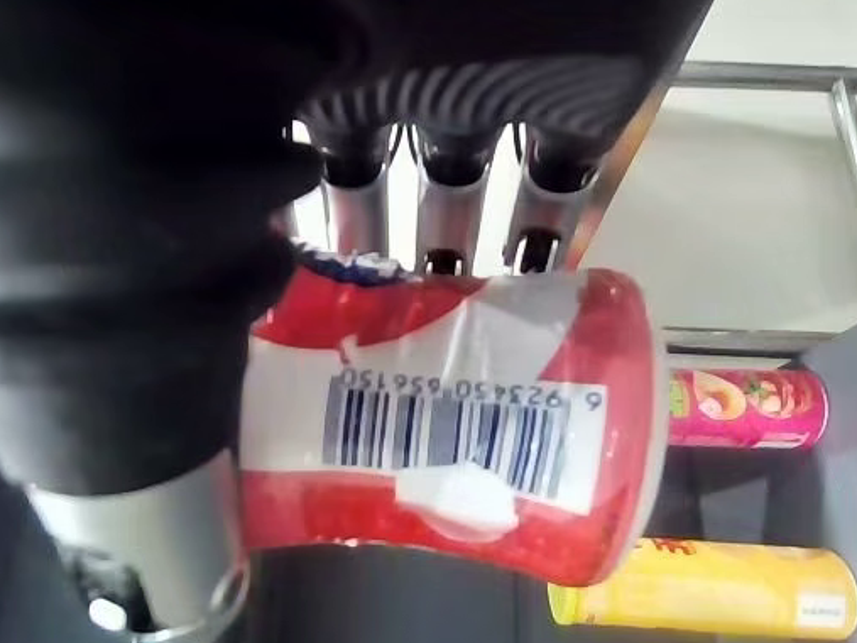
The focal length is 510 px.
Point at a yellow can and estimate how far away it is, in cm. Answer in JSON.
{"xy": [707, 586], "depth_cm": 33.2}
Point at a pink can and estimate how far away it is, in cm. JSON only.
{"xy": [720, 408], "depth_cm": 35.6}
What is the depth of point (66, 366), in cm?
5.5
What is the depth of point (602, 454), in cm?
8.5
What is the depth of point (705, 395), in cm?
35.7
